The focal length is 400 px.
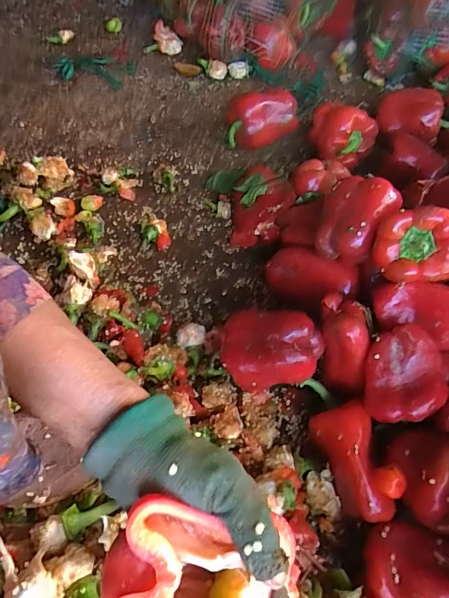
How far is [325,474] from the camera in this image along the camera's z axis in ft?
1.296

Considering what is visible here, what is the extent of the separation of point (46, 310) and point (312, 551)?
1.045 feet

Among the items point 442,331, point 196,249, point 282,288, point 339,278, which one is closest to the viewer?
point 442,331

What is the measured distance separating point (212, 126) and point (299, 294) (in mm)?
315

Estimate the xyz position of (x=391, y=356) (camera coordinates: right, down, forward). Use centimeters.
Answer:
(16.2, 5.6, 39.2)

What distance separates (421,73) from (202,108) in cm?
32.6

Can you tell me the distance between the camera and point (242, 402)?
476 millimetres

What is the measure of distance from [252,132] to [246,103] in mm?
43

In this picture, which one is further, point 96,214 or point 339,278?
point 96,214

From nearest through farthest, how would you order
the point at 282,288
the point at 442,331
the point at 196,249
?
the point at 442,331 < the point at 282,288 < the point at 196,249

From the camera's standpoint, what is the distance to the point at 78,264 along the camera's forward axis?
524 millimetres

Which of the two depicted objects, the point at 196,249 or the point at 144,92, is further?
the point at 144,92

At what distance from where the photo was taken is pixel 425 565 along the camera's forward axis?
1.154 ft

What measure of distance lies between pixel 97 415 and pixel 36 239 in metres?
0.408

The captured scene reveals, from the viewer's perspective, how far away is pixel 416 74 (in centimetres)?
57.6

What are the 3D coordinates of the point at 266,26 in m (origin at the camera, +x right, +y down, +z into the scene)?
(0.057, -0.371, 0.548)

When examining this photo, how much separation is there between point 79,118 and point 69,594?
616 mm

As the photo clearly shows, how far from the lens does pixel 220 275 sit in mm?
562

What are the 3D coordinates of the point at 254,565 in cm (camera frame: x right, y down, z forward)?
(1.5, 13.6, 20.6)

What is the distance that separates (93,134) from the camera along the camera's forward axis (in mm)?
640

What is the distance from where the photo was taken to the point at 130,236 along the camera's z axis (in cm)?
59.0

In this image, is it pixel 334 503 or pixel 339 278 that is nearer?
pixel 334 503

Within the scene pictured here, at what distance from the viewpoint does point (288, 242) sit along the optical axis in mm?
508
